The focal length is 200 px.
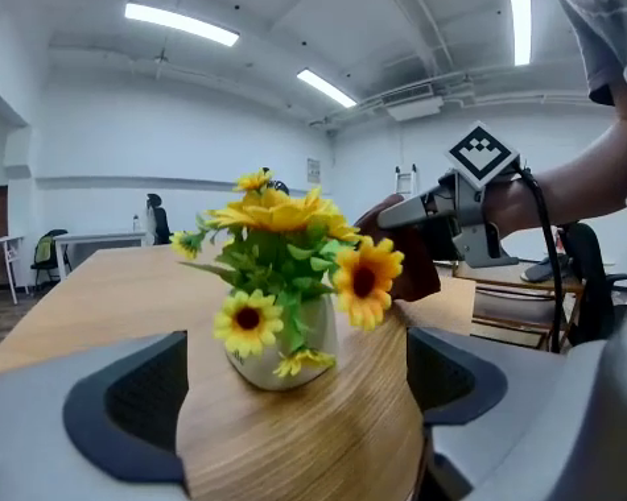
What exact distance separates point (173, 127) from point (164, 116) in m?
0.222

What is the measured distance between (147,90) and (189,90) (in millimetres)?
676

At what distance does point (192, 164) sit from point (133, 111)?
121.5cm

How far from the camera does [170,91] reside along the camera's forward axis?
205.8cm

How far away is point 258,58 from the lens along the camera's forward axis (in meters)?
2.158

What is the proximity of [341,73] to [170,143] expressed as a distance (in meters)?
3.094

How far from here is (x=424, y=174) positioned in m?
3.470

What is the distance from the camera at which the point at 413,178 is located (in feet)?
11.641

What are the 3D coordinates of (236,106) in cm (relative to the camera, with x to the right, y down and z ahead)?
(-134.7, -258.4, 287.4)

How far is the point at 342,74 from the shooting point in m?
2.753

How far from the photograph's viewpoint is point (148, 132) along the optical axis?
6.662 ft

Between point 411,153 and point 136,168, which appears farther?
point 411,153

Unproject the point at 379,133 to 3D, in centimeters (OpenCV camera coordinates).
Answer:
(150.0, -256.6, 389.1)

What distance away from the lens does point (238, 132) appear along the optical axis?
301.9 cm

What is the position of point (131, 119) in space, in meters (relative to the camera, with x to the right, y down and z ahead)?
(-2.556, -1.825, 1.793)

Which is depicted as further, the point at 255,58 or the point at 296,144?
the point at 296,144

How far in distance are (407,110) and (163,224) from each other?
428.8 centimetres

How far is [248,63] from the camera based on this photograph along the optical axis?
7.359 feet

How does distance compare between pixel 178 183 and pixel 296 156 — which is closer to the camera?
pixel 178 183

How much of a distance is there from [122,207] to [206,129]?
1.791 metres

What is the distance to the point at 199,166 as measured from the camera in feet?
8.911
